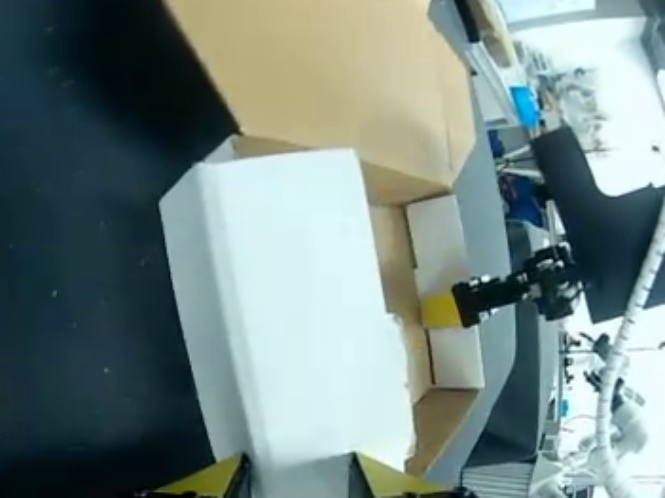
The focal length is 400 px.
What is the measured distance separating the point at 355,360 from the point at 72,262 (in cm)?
8.5

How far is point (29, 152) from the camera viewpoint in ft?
0.283

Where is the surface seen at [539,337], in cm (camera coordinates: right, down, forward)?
(60.6, 23.4, 103.0)

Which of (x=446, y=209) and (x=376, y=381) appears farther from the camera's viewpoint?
(x=446, y=209)

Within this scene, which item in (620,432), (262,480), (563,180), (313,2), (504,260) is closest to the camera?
(262,480)

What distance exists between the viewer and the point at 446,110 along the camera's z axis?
24.5 cm

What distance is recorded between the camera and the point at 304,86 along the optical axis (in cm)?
12.2

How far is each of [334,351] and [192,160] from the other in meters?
0.085

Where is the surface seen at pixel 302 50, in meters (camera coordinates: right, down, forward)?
(-0.009, -0.066, 0.120)

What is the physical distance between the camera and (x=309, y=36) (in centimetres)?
12.3

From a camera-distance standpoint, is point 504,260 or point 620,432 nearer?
point 504,260

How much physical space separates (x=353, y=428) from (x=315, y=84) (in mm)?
109

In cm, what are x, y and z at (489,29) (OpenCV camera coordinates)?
(52.6, -75.3, 111.4)

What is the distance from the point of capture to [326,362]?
0.103m

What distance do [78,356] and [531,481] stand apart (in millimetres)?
1968

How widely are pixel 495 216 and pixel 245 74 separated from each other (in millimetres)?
570

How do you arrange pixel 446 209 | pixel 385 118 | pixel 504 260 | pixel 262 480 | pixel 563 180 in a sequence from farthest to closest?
pixel 504 260, pixel 446 209, pixel 563 180, pixel 385 118, pixel 262 480

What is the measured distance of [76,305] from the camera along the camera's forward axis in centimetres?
9.3

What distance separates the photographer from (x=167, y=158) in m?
0.127

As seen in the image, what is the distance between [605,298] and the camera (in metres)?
0.187

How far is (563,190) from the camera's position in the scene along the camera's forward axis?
0.197 meters

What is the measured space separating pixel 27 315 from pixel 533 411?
125.9cm

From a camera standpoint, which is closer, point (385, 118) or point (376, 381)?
point (376, 381)
